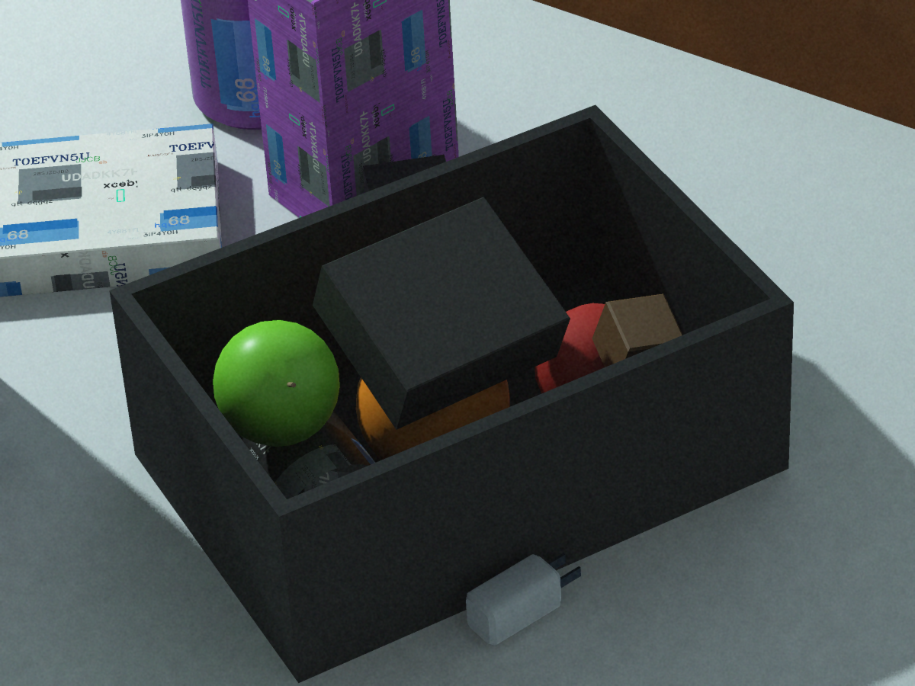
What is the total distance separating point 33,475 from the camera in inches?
69.34

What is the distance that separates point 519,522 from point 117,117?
0.488 meters

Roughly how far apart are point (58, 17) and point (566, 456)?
61.1 centimetres

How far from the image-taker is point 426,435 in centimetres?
168.8

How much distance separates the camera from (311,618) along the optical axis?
1.612 m

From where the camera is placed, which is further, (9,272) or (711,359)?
(9,272)

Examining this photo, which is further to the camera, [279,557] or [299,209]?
[299,209]

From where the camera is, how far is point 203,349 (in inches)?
68.40

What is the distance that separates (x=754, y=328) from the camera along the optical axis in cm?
165.4

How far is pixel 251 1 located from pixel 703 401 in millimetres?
376

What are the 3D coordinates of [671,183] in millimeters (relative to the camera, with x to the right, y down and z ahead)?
(116, -87, 1736)

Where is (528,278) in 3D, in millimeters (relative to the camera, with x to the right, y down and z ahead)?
(37, -34, 1679)

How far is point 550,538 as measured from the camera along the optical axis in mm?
1670

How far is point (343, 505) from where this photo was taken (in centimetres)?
157.5

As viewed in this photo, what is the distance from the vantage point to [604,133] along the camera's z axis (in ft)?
5.817

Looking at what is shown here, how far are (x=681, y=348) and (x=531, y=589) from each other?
0.479 feet

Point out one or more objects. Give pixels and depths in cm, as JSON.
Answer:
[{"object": "box", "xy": [440, 312], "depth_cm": 165.8}]
